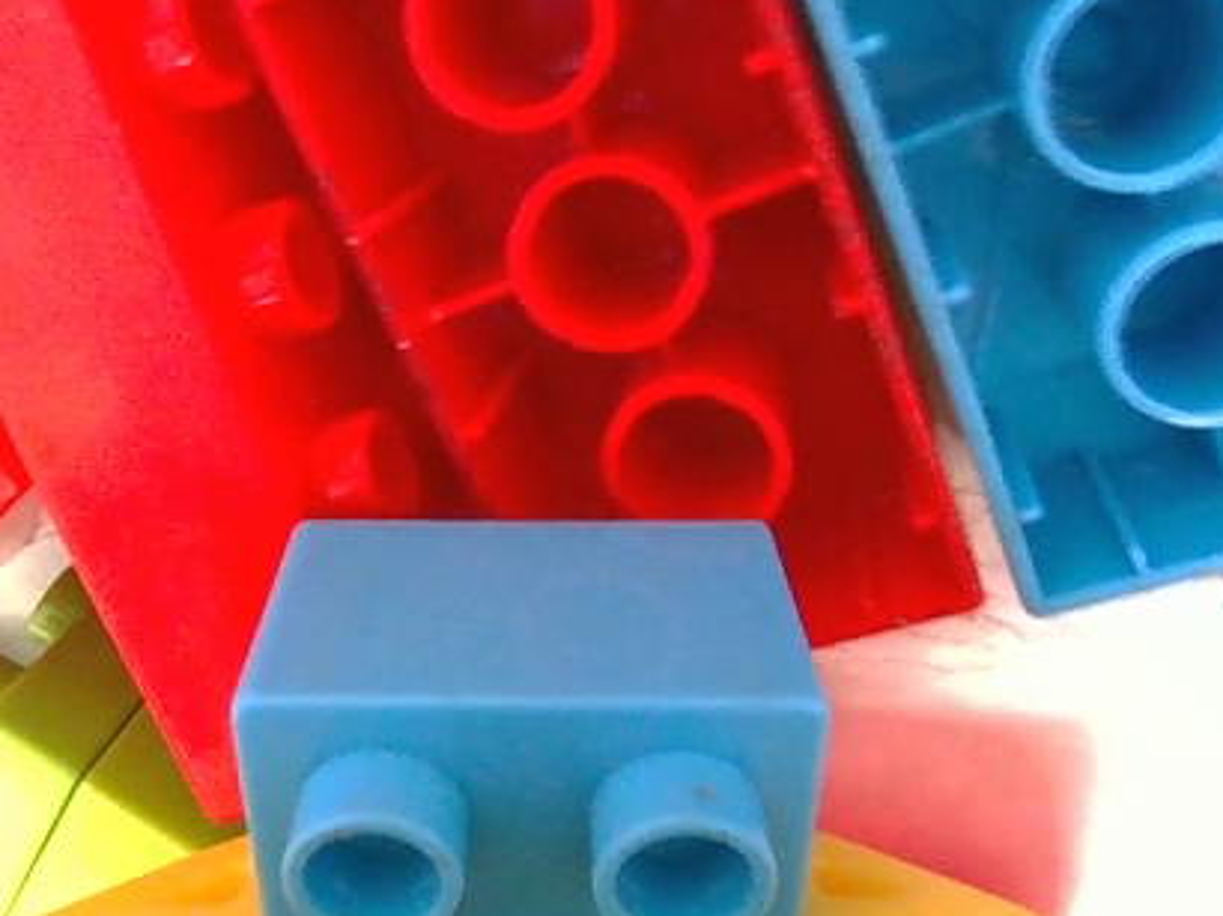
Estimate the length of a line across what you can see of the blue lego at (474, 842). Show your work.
True size: about 3.1 cm
Endpoints: (255, 842), (806, 842)
Size in the image = 806 - 255 = 551 px
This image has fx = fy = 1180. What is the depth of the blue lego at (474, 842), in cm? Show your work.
Depth = focal length * true size / size in the image = 1180 * 3.1 / 551 = 6.6 cm
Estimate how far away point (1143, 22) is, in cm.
7.4
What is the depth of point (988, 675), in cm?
10.8
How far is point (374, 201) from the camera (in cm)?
8.0
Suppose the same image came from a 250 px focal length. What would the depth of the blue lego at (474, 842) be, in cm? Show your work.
Depth = focal length * true size / size in the image = 250 * 3.1 / 551 = 1.4 cm
